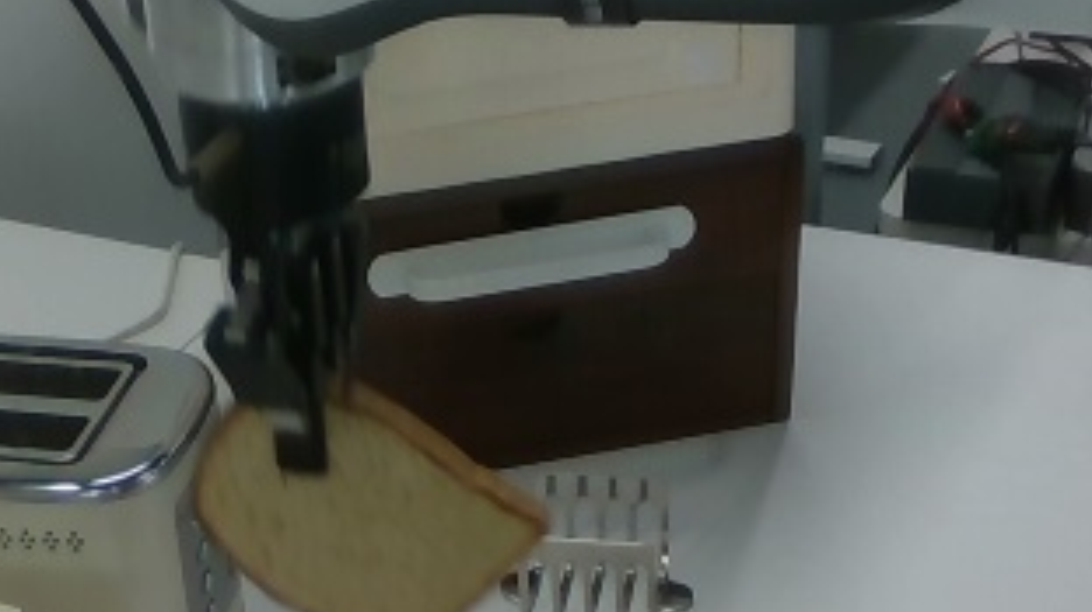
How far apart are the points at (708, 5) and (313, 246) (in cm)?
28.3
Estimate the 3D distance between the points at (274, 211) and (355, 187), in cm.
3.6
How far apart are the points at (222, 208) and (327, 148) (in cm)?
4.9
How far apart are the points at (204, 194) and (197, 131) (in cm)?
2.7
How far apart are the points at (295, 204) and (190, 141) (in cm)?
5.0
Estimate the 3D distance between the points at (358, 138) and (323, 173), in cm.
2.3
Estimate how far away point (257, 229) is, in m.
0.846
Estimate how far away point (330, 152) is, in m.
0.836
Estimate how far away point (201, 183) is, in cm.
85.3
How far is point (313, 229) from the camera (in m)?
0.883
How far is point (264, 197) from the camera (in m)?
0.839
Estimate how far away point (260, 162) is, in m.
0.831
